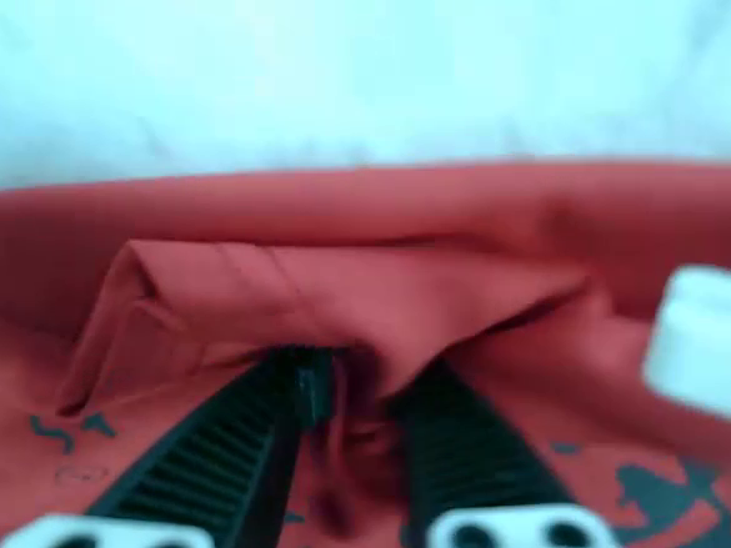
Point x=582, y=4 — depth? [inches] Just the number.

3.8

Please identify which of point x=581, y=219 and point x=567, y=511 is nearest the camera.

point x=567, y=511

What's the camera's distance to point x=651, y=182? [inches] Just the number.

4.1

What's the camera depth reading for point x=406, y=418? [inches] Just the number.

4.1

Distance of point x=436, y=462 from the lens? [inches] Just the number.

3.6

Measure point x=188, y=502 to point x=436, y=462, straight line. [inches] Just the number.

1.5

